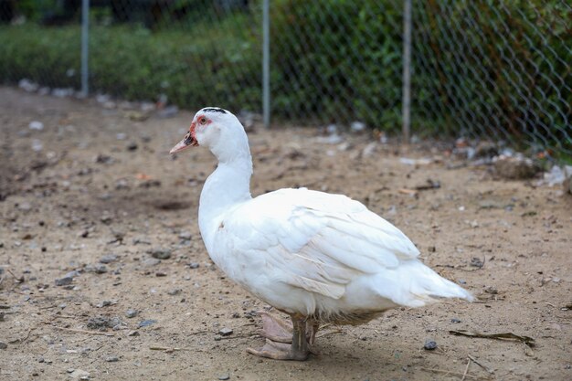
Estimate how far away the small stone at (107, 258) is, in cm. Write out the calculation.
Opposite edges: (99, 261), (118, 256)
Physical span ≈ 11.3 cm
Span in the image = √((118 - 99)² + (261 - 256)²) = 20 px
Focal length ≈ 750 px
Depth = focal length · physical span / span in the image = 750 · 11.3 / 20 = 423.8 cm
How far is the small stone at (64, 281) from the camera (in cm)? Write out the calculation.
Opposite edges: (55, 283), (73, 279)
Physical span ≈ 9.7 cm
Span in the image = √((73 - 55)² + (283 - 279)²) = 18 px
Depth = focal length · physical span / span in the image = 750 · 9.7 / 18 = 404.2 cm
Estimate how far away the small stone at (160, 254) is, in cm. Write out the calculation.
Opposite edges: (147, 253), (171, 253)
Physical span ≈ 13.8 cm
Span in the image = 171 - 147 = 24 px
Depth = focal length · physical span / span in the image = 750 · 13.8 / 24 = 431.2 cm
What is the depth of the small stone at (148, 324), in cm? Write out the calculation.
Opposite edges: (138, 325), (156, 321)
Physical span ≈ 8.5 cm
Span in the image = √((156 - 138)² + (325 - 321)²) = 18 px
Depth = focal length · physical span / span in the image = 750 · 8.5 / 18 = 354.2 cm
